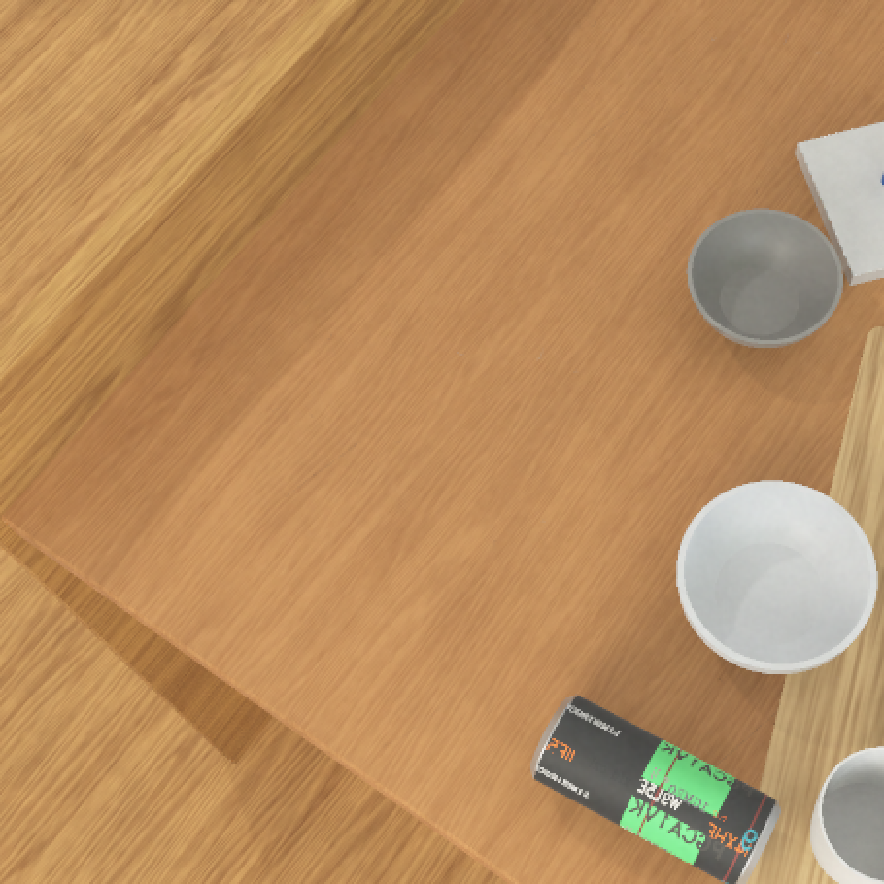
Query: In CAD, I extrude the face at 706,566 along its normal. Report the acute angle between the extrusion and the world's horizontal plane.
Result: 48°
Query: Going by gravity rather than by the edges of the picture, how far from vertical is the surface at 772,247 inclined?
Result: 39°
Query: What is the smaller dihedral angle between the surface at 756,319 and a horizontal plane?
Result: 0°
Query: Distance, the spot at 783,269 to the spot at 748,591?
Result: 227 mm
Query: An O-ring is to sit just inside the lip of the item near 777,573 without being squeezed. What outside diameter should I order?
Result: 109 mm
